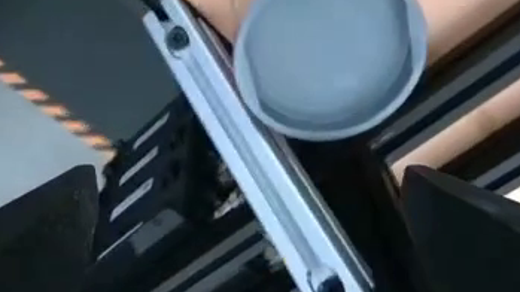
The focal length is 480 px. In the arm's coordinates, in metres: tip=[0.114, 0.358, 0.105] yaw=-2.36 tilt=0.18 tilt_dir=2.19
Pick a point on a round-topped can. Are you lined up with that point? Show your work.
Round-topped can: pixel (330, 45)
Spot straight below the gripper: (250, 57)
Error right in the picture ≈ 0.027 m
Error up in the picture ≈ 0.004 m
Picture right, in the arm's axes = (cos(yaw), sin(yaw)) = (cos(-2.36), sin(-2.36)) = (-0.710, -0.704)
Picture up, in the arm's axes = (-sin(yaw), cos(yaw)) = (0.704, -0.710)
Move = error right × picture right + error up × picture up = 0.027 × (-0.710, -0.704) + 0.004 × (0.704, -0.710) = (-0.016, -0.022) m
Goal = tip + move = (0.114, 0.358) + (-0.016, -0.022) = (0.098, 0.336) m
Length of the move = √((-0.016)² + (-0.022)²) = 0.027 m
Lined up (within 0.02 m)? 0.027 ≥ 0.02, so no
